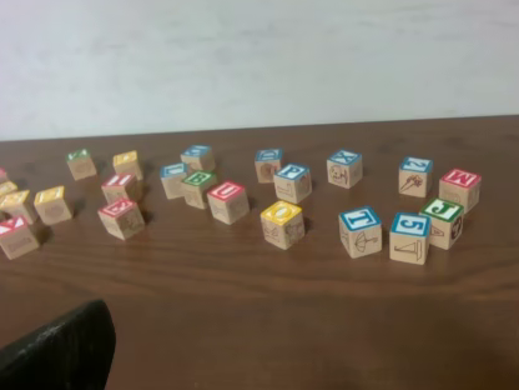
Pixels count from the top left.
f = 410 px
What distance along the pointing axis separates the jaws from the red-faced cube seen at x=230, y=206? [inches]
11.6 in
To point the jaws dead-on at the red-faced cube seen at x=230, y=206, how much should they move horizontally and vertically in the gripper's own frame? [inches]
Left: 3.3 in, down: 4.7 in
